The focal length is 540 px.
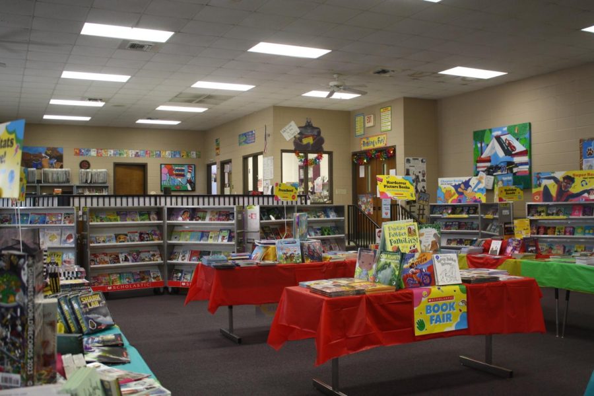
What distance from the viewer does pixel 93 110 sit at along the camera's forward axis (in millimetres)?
13039

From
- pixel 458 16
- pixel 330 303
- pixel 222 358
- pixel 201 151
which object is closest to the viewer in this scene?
pixel 330 303

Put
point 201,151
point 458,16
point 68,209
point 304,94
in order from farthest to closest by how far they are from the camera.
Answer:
point 201,151 > point 304,94 > point 68,209 > point 458,16

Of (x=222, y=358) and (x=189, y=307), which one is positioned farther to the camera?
(x=189, y=307)

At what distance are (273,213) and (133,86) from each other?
4.15 m

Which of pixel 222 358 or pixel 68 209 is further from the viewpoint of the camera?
pixel 68 209

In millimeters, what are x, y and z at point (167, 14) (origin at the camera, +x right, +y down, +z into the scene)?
(-1563, -2223, 6547)

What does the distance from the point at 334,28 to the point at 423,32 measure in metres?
1.27

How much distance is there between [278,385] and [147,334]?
7.65ft

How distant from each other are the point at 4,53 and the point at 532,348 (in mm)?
8085

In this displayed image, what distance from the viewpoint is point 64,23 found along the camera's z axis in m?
6.82

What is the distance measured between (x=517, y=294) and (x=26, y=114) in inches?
507

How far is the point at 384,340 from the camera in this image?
374cm

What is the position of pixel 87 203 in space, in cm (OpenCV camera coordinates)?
(-333, 8, 859)

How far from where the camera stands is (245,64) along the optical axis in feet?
29.7

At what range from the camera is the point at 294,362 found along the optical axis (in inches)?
191

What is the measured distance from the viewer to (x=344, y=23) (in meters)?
7.08

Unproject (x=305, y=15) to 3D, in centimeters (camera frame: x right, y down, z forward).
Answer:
(10, -227, 674)

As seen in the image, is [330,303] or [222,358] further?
[222,358]

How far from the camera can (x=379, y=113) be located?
1261 cm

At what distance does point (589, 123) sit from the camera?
9.07 meters

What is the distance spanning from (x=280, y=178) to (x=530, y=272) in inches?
312

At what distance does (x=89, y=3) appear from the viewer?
20.2ft
